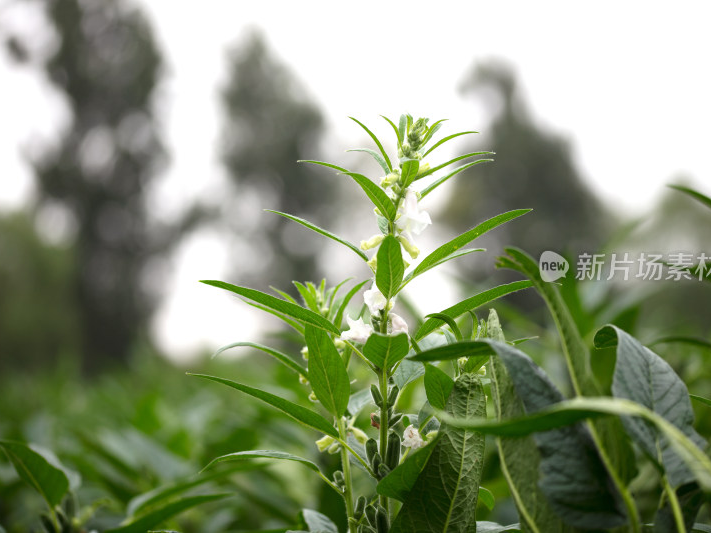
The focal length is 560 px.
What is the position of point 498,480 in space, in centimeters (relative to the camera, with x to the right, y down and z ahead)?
(25, 38, 97)

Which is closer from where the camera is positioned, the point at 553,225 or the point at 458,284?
the point at 458,284

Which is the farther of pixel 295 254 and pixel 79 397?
pixel 295 254

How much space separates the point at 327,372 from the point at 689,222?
2323 cm

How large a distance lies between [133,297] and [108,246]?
6.98ft

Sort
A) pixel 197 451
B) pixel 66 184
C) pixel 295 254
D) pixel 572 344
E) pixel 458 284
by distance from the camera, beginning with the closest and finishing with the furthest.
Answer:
pixel 572 344, pixel 197 451, pixel 458 284, pixel 66 184, pixel 295 254

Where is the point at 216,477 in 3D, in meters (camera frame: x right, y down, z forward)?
(-0.20, 0.30, 0.80)

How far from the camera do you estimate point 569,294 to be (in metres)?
1.20

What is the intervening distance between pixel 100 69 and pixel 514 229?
16.2 m

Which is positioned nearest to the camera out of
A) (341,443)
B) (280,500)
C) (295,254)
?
(341,443)

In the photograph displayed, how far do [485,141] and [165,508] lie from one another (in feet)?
81.1

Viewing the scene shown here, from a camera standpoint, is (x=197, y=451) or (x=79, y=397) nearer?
(x=197, y=451)

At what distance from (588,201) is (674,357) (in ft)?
80.4

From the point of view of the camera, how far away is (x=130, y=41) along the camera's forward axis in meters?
20.3

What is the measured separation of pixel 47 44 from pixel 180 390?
20611mm

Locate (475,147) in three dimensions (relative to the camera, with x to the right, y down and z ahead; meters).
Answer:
(4.54, -4.50, 20.97)

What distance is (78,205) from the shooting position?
62.6 ft

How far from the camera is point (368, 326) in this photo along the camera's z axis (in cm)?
55

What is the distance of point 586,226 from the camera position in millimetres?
23170

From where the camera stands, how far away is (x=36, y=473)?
2.32ft

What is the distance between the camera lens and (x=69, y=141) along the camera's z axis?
63.3 feet

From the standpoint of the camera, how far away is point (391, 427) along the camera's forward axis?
1.84ft

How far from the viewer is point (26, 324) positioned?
1254 cm
